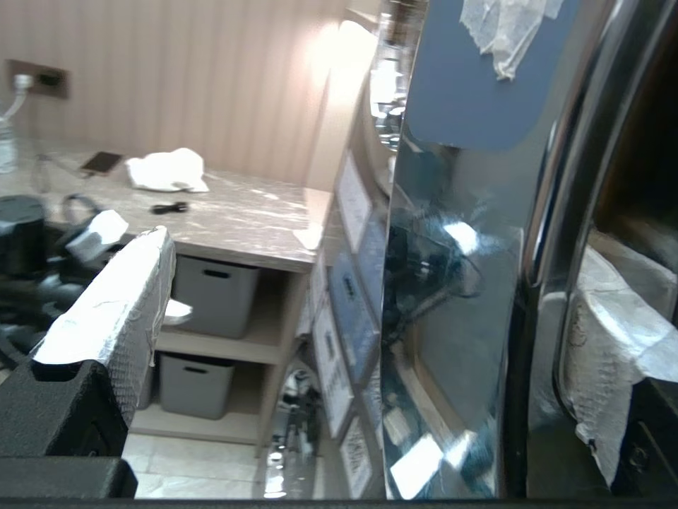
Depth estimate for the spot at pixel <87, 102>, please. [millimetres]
1436 millimetres
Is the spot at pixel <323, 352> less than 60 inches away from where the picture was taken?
yes
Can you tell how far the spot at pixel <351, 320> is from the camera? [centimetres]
72.7 centimetres
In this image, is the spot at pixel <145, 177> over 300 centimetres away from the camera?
no
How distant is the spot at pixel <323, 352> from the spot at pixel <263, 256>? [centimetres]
40.9 centimetres
